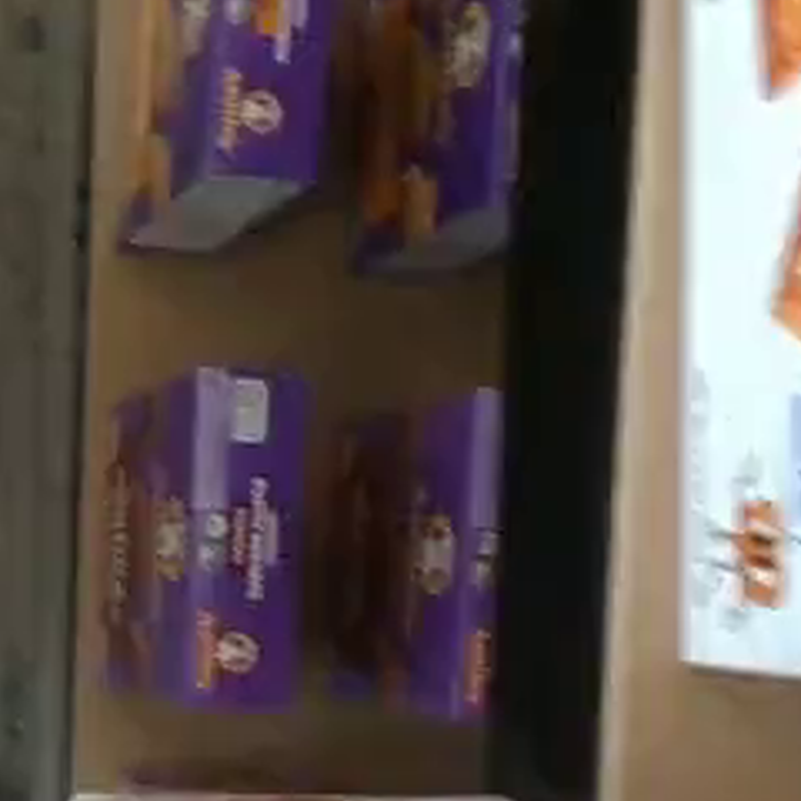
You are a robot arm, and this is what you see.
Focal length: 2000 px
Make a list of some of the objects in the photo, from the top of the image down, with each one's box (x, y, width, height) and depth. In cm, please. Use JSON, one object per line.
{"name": "purple snack box", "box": [150, 367, 157, 341], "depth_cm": 81.3}
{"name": "purple snack box", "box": [404, 390, 97, 331], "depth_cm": 85.0}
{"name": "purple snack box", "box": [100, 394, 54, 297], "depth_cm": 94.5}
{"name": "purple snack box", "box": [320, 414, 91, 284], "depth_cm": 96.8}

